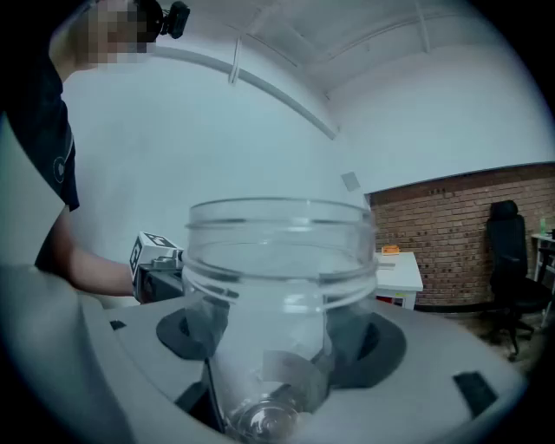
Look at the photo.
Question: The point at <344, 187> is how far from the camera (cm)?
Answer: Looks like 128.3cm.

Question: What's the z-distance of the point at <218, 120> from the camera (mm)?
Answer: 533mm.

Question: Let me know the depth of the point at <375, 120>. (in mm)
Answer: Maybe 1022mm.

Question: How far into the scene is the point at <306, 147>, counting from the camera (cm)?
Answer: 94.9cm.

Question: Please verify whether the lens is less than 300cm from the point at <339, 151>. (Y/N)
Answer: Y

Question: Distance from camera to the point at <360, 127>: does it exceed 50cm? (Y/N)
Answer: Y

